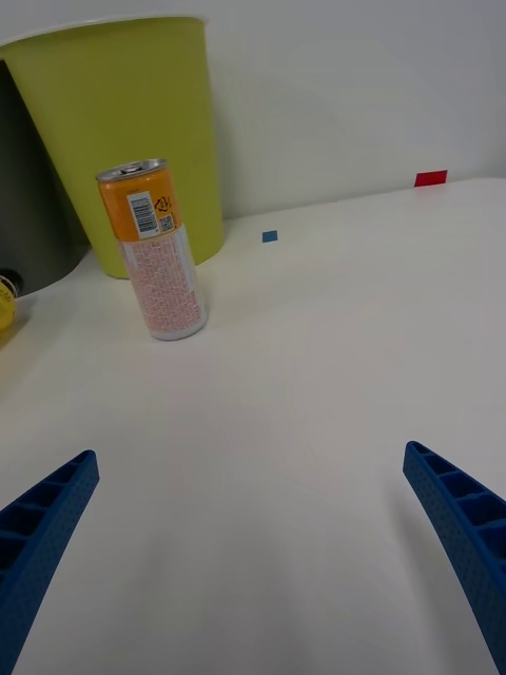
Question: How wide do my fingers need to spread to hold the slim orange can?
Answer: Approx. 5.0 centimeters

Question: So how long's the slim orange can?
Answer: Approx. 13.9 centimeters

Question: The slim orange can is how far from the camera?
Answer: Approx. 29.9 centimeters

